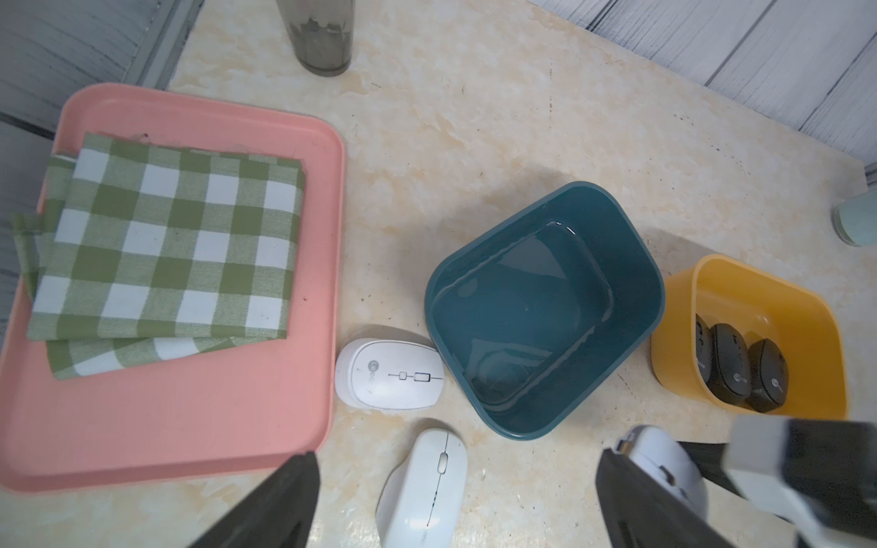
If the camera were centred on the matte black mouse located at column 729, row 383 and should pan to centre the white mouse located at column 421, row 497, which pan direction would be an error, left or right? right
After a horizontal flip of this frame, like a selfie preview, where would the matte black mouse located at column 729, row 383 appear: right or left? left
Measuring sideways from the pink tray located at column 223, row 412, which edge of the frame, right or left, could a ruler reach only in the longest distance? right
